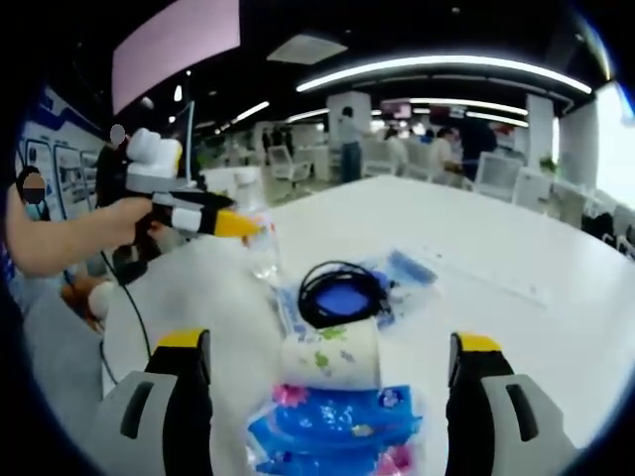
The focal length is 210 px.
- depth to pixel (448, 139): 208.2 centimeters
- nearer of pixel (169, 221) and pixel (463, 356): Pixel (463, 356)
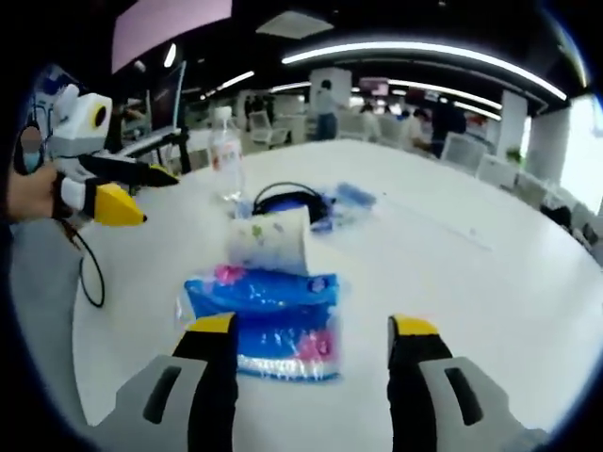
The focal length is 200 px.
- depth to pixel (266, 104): 463.5 centimeters
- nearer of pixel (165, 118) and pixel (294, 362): Pixel (294, 362)
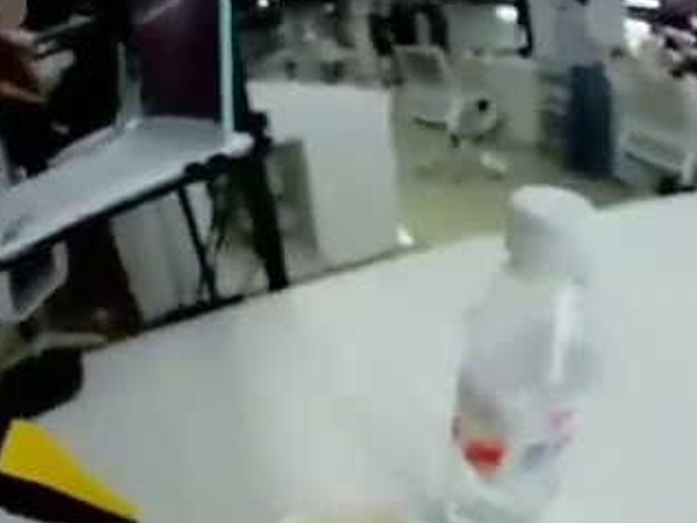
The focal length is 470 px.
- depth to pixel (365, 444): 27.9 centimeters
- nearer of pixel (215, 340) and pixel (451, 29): Pixel (215, 340)
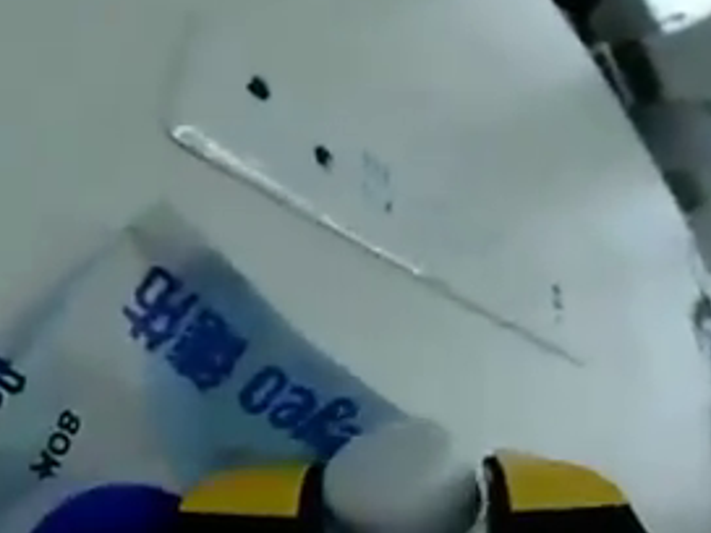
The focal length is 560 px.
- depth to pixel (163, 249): 11.3 centimeters
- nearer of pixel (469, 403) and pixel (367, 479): Pixel (367, 479)
